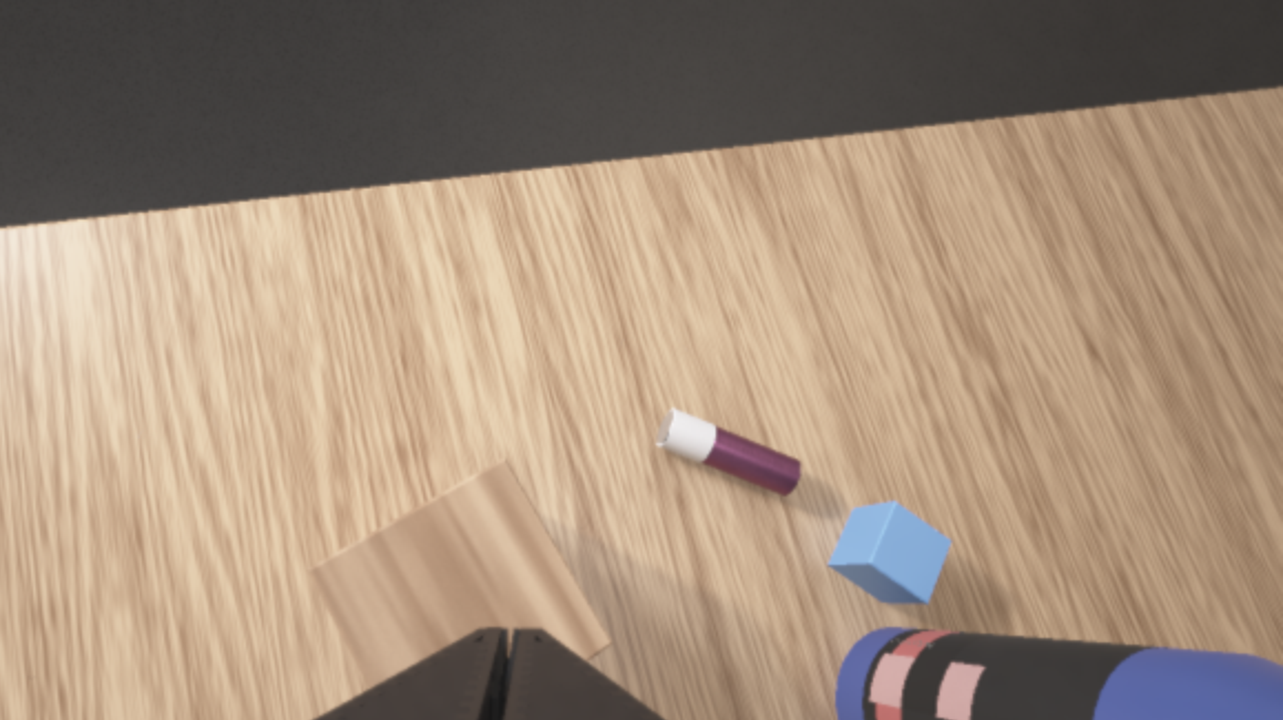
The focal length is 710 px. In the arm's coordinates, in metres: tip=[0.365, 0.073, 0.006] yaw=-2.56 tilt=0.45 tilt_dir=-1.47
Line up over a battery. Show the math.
Battery: pixel (730, 453)
Where the gripper would land: (501, 653)
Error right in the picture ≈ 0.083 m
Error up in the picture ≈ 0.060 m
Picture right, in the arm's axes = (cos(yaw), sin(yaw)) = (cos(-2.56), sin(-2.56)) = (-0.836, -0.549)
Picture up, in the arm's axes = (-sin(yaw), cos(yaw)) = (0.549, -0.836)
Move = error right × picture right + error up × picture up = 0.083 × (-0.836, -0.549) + 0.060 × (0.549, -0.836) = (-0.036, -0.096) m
Goal = tip + move = (0.365, 0.073) + (-0.036, -0.096) = (0.329, -0.023) m
Distance to move = √((-0.036)² + (-0.096)²) = 0.103 m
Lined up before the move (within 0.02 m)? 0.103 ≥ 0.02, so no
